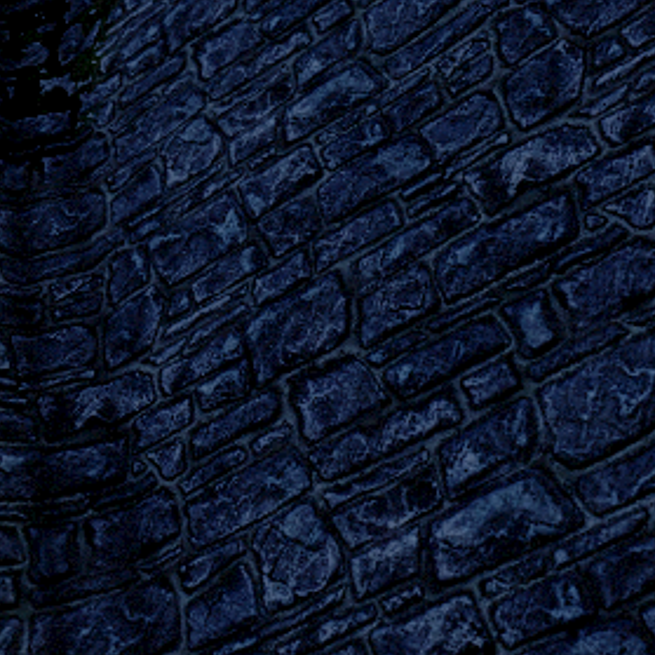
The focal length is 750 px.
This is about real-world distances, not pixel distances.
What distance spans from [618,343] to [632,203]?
2.94 feet

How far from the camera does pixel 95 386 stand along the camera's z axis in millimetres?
5930

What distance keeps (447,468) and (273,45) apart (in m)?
3.98

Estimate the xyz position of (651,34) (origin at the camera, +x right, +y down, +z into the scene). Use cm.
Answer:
(208, -186, 467)

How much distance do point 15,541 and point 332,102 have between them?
378 cm

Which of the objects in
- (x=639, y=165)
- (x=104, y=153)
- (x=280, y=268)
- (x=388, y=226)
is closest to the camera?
(x=639, y=165)

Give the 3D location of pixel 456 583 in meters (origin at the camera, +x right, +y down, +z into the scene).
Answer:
(0.72, 1.41, 3.96)

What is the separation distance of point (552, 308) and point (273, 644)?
2568 mm

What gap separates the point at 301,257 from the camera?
5.44 m

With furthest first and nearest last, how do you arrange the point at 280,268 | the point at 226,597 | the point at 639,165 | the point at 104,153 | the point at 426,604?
the point at 104,153 → the point at 280,268 → the point at 226,597 → the point at 639,165 → the point at 426,604

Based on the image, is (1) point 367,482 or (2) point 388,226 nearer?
(1) point 367,482

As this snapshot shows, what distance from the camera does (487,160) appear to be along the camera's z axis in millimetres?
4945

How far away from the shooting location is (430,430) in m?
4.40

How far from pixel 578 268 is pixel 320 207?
6.59ft

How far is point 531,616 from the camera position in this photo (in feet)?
12.1

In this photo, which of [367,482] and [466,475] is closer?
[466,475]

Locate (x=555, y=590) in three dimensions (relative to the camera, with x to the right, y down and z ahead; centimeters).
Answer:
(119, 137, 368)

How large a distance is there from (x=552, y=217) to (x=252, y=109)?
9.31 feet

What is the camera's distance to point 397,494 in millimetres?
4348

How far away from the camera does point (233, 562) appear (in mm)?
4750

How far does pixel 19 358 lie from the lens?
19.8 feet

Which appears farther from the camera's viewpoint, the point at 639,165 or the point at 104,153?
the point at 104,153

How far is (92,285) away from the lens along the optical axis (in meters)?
6.45
